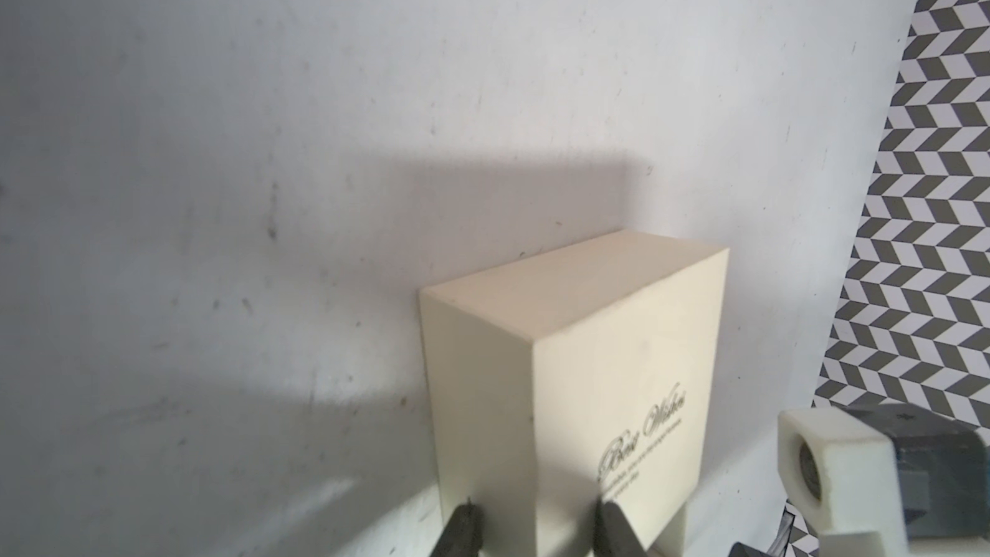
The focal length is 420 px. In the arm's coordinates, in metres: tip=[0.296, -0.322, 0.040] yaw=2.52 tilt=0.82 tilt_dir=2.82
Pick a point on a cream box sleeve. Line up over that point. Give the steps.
Cream box sleeve: at (610, 370)
Where the gripper would land: (504, 506)
Error right in the picture ≈ 0.013 m
Error up in the picture ≈ 0.034 m
Picture right, in the arm's axes = (cos(yaw), sin(yaw)) = (cos(2.52), sin(2.52)) = (-0.813, 0.582)
Picture up, in the arm's axes = (-sin(yaw), cos(yaw)) = (-0.582, -0.813)
Move = error right * picture right + error up * picture up = 0.013 * (-0.813, 0.582) + 0.034 * (-0.582, -0.813) = (-0.030, -0.020) m
Goal = tip + move = (0.296, -0.322) + (-0.030, -0.020) = (0.266, -0.342) m
Length of the move = sqrt((-0.030)^2 + (-0.020)^2) = 0.036 m
Lined up before moving (within 0.02 m)? 0.036 >= 0.02, so no
